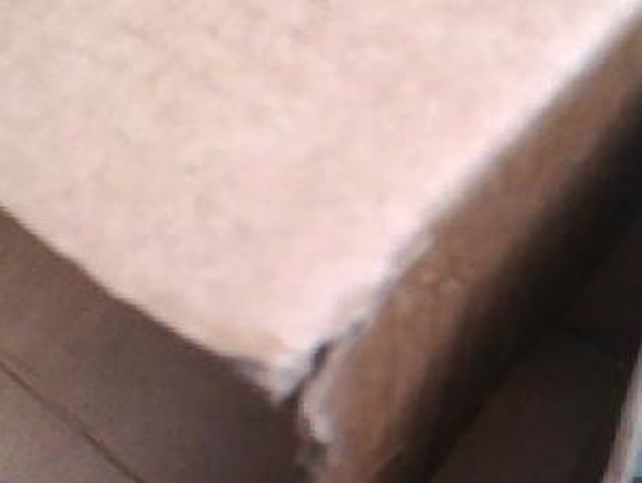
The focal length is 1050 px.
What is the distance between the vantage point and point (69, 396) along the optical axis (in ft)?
0.946

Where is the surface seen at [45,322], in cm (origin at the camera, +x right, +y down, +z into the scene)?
(-7.9, 2.3, 29.8)

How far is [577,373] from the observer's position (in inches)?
10.60

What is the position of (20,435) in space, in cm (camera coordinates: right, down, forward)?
(-8.3, 5.4, 28.6)

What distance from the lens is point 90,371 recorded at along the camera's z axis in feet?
0.952

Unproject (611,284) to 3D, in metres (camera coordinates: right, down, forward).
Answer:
(0.072, 0.011, 0.268)

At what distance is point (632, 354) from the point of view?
10.53 inches

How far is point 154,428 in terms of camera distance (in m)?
0.281

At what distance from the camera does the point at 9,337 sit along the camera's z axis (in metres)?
0.298

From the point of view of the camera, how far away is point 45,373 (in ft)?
0.958

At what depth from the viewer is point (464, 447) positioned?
265 mm

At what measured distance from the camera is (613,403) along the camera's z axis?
0.265 metres
